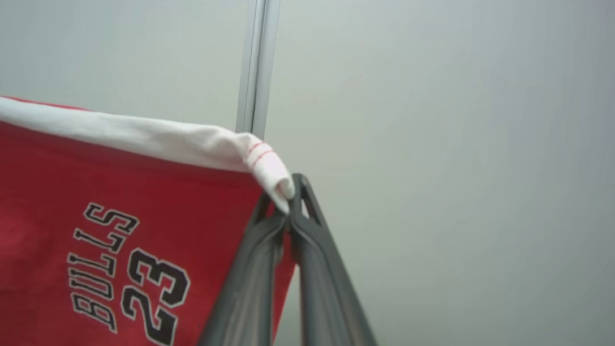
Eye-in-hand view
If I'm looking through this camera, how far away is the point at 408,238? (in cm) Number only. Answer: 60.3
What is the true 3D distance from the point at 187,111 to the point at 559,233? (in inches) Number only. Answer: 32.8
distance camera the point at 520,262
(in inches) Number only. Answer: 22.9
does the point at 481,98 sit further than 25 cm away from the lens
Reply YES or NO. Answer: YES
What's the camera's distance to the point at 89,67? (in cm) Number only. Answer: 63.8
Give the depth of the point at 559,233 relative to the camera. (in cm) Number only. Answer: 56.5
